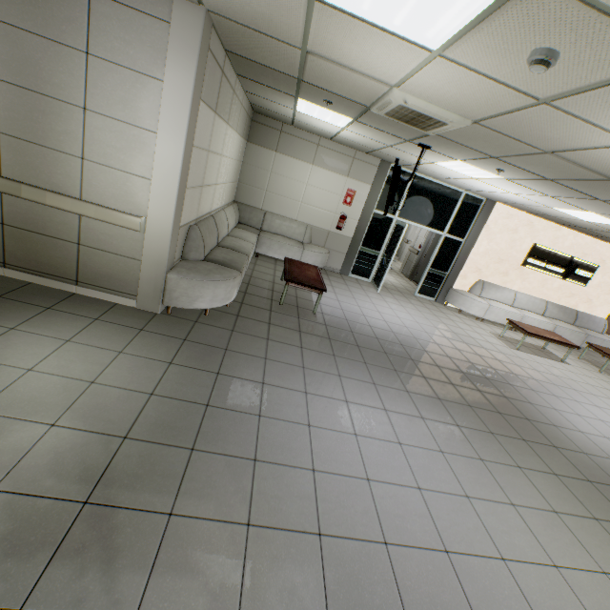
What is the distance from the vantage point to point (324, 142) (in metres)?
7.89

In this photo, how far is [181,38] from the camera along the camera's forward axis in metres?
2.96

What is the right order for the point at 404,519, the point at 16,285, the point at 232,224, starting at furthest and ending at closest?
the point at 232,224
the point at 16,285
the point at 404,519

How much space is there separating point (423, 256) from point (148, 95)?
10.6 m

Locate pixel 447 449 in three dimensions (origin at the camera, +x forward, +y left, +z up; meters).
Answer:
(3.34, -1.56, -1.58)

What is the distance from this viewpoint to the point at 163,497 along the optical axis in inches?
79.1

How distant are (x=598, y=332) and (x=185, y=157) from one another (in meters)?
13.4

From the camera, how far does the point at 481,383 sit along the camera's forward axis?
17.0 feet

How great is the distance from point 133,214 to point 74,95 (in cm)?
122

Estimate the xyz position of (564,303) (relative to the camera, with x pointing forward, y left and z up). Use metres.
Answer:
(10.14, -8.64, 0.05)

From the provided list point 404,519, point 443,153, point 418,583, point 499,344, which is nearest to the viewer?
point 418,583

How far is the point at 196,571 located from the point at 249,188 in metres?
8.03

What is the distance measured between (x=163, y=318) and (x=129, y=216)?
129 cm

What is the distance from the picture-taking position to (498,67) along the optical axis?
2230mm

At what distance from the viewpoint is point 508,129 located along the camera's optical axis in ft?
10.8

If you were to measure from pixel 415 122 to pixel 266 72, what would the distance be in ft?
6.98

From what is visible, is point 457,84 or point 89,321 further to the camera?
point 89,321

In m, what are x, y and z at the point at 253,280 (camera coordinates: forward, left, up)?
(6.32, 1.08, 0.50)

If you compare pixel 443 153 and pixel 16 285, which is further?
pixel 443 153

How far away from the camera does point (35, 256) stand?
3693mm

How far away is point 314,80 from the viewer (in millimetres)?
3832

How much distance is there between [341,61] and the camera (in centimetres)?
302

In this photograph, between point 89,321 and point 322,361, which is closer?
point 89,321
